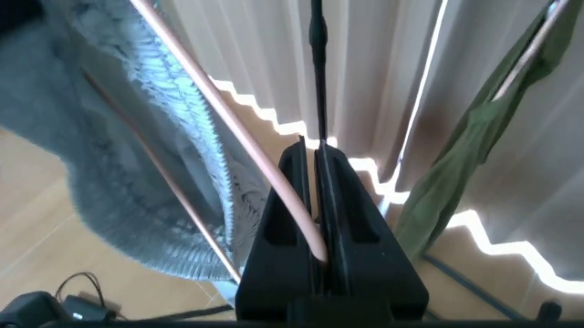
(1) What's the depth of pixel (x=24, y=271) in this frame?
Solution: about 4.2 ft
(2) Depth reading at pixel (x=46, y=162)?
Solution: about 5.2 ft
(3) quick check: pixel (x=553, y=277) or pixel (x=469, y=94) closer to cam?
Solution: pixel (x=469, y=94)
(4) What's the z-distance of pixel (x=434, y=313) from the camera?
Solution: about 3.0 ft
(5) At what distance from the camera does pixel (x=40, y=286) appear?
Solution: about 4.1 ft
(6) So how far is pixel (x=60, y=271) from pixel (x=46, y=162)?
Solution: about 2.1 ft
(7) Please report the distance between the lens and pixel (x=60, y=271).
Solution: about 4.1 ft
